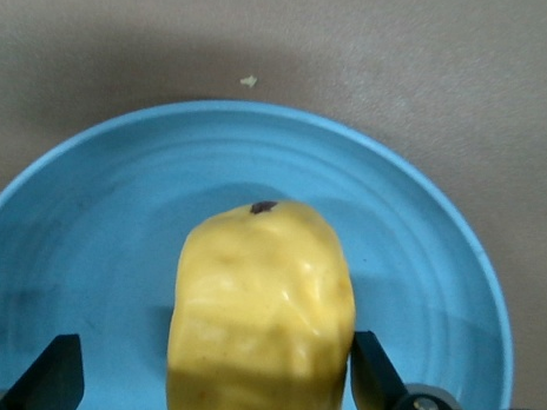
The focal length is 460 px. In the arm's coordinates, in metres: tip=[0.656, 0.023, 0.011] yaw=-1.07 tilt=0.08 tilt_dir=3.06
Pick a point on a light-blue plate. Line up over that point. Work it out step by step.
Light-blue plate: pixel (72, 251)
Spot straight below the gripper: (216, 342)
Gap right in the picture ≈ -0.052 m
Gap up in the picture ≈ 0.033 m
Picture right, in the arm's axes = (cos(yaw), sin(yaw)) = (cos(-1.07), sin(-1.07)) = (0.480, -0.877)
Picture up, in the arm's axes = (-sin(yaw), cos(yaw)) = (0.877, 0.480)
Move = gap right * picture right + gap up * picture up = -0.052 * (0.480, -0.877) + 0.033 * (0.877, 0.480) = (0.004, 0.061) m
Target = tip + move = (0.656, 0.023) + (0.004, 0.061) = (0.660, 0.084) m
Length of the move = sqrt(0.004^2 + 0.061^2) = 0.061 m
Lined up before moving (within 0.02 m)? 0.061 >= 0.02, so no
